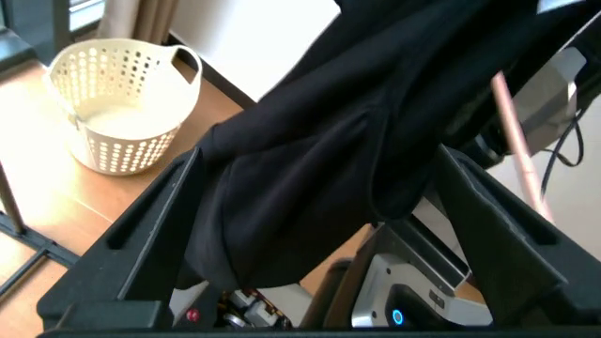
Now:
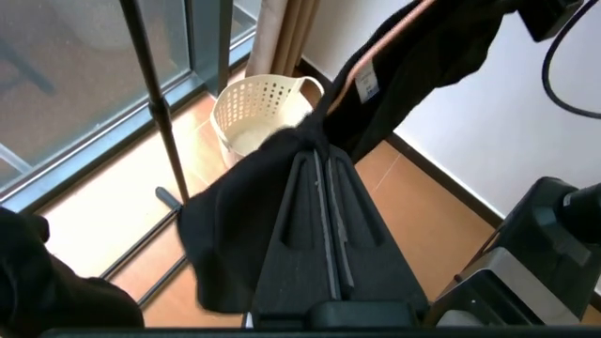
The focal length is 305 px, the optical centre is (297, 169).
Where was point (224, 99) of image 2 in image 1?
[66, 63]
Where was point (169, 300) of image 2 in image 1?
out of view
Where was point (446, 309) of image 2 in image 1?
[372, 254]
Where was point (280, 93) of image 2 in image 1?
[146, 65]
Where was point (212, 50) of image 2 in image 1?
[41, 0]
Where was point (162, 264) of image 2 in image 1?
out of view
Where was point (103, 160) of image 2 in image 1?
out of view
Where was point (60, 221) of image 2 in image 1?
out of view
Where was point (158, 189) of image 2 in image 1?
out of view
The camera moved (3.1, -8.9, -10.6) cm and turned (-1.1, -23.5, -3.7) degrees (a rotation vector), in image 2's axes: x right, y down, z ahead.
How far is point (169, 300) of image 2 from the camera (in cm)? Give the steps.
Same point in image 1: out of view, so can't triangulate
Depth ≈ 113.9 cm
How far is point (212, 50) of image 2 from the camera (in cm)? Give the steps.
Same point in image 1: (41, 0)
Lens distortion: small
Without the rotation = (41, 0) rotated by (1.1, 23.5, 3.7) degrees = (214, 17)
Shift in y = 17 − 50 = -33 px
Pixels from centre = 17 − 169 = -152 px
Depth = (focal length × move down − pixels from centre × move ahead) / shift = (305 × (-8.9) − (-152) × (-10.6)) / (-33) = (-2714.5 − 1611.2) / (-33) = -4325.7 / (-33) = 131.1 cm
